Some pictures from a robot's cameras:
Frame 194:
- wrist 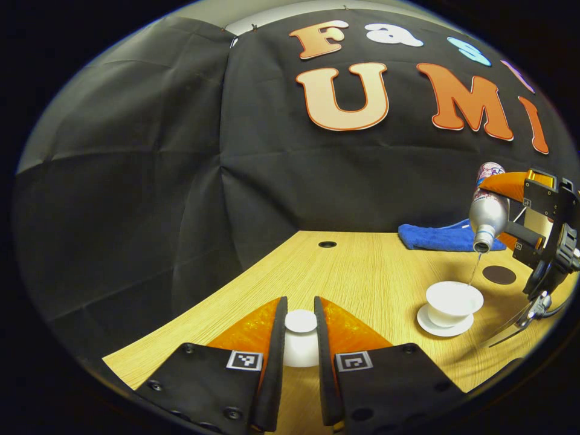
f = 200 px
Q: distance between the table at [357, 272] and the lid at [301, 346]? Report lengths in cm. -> about 35.4 cm
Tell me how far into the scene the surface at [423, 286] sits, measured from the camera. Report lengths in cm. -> about 29.3 cm
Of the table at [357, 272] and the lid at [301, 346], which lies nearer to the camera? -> the lid
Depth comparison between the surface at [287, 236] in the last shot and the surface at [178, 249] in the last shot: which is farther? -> the surface at [287, 236] in the last shot
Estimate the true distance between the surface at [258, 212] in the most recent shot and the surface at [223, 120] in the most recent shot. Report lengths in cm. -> about 46.7 cm
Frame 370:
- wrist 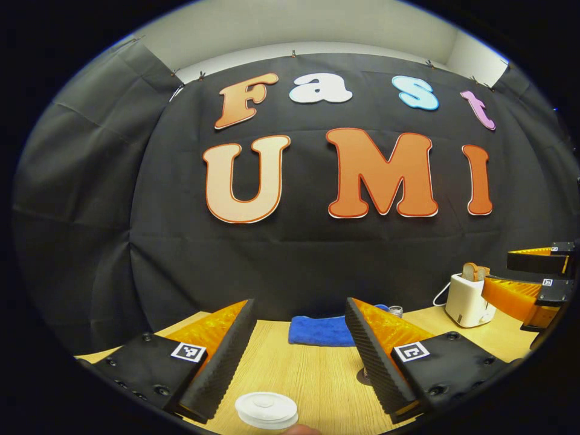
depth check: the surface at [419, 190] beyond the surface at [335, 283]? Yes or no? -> no
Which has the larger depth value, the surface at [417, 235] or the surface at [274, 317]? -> the surface at [274, 317]
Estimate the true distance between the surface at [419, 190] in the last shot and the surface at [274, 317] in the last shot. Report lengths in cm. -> about 69.8 cm
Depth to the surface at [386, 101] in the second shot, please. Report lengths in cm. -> about 57.1 cm
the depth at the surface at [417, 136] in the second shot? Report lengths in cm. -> about 51.0 cm
